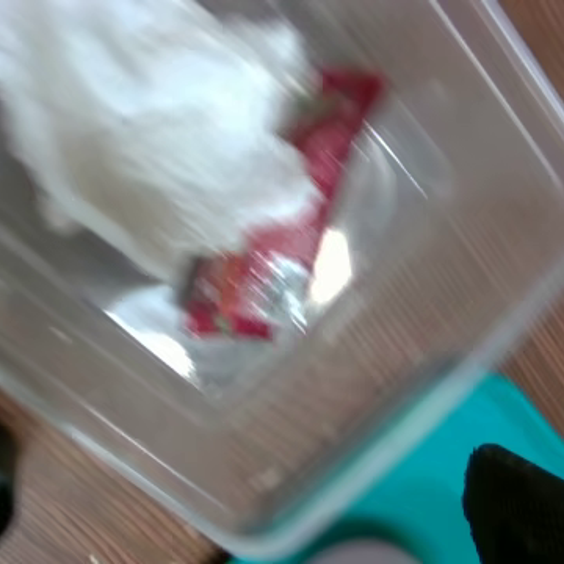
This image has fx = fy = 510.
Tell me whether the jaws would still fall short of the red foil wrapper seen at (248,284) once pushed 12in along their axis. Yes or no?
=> No
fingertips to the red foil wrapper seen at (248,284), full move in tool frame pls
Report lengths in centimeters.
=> 1.2 to the right, 3.6 down and 14.9 forward
